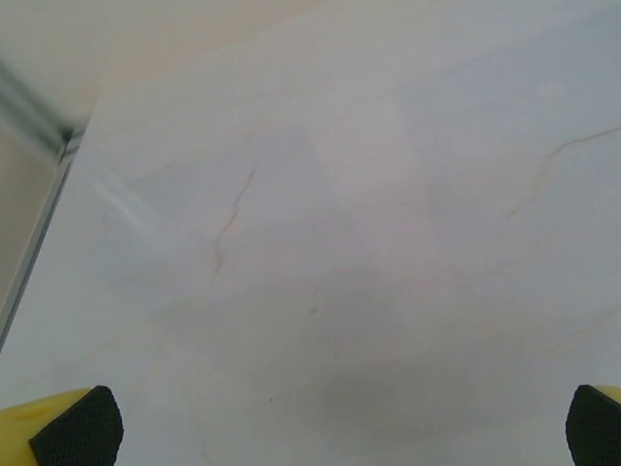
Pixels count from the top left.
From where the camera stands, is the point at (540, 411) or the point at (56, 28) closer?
The point at (540, 411).
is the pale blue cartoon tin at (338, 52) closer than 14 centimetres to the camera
Pale blue cartoon tin not found.
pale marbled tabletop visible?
Yes.
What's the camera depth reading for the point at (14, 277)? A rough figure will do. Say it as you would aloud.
Forty-seven centimetres.
